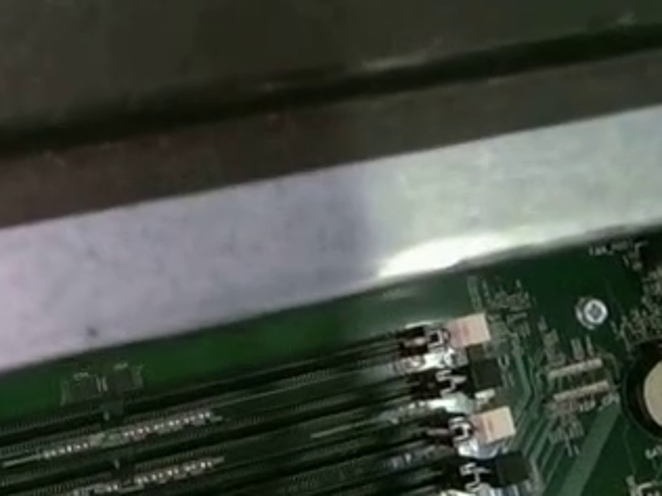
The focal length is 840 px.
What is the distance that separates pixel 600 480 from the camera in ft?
0.669

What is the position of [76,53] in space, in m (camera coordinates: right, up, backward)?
(-0.012, 0.009, -0.038)

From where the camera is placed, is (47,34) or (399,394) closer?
(47,34)

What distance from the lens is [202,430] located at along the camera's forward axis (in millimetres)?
181

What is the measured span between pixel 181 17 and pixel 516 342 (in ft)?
0.578

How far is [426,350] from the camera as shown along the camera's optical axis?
19.2 cm

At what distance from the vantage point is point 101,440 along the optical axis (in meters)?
0.176

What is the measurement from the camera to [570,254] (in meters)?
0.213

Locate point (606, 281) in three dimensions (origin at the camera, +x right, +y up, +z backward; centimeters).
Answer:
(6.8, -0.8, -21.4)

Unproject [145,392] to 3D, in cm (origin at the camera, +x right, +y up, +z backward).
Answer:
(-4.1, -3.2, -18.0)

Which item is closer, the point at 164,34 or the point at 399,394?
the point at 164,34

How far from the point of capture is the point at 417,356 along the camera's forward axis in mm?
193

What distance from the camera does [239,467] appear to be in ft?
0.596

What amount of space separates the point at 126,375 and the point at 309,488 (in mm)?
47

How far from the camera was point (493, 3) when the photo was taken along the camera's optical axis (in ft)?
0.146

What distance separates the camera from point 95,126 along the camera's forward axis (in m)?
0.039

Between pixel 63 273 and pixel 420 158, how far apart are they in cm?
1.9

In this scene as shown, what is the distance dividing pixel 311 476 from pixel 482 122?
152 millimetres

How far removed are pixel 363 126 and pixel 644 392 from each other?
182 millimetres

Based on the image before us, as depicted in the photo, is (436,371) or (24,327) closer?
(24,327)

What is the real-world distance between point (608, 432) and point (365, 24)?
0.607 feet
